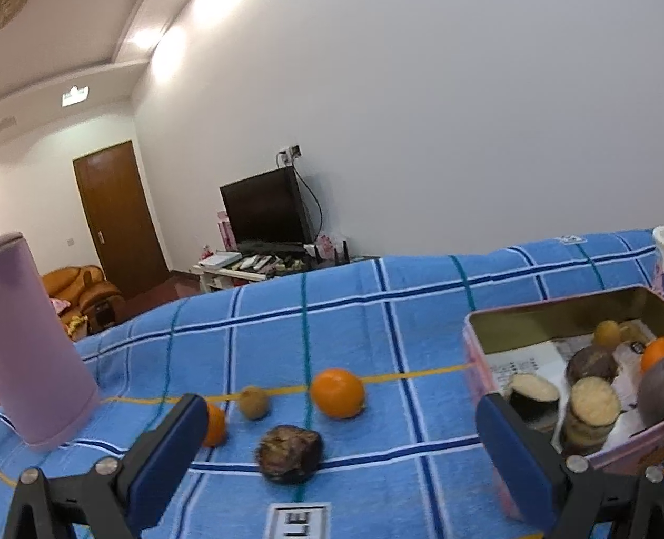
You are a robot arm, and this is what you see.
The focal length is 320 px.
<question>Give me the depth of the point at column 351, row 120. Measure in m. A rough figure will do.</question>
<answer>1.45</answer>
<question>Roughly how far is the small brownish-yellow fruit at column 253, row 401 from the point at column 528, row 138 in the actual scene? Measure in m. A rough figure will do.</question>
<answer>1.21</answer>
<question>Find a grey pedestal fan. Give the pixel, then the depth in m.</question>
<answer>no grey pedestal fan in view</answer>
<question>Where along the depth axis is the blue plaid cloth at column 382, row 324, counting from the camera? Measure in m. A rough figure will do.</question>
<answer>0.29</answer>
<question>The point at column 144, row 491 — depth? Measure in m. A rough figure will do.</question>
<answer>0.06</answer>
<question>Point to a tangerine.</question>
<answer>column 337, row 393</answer>
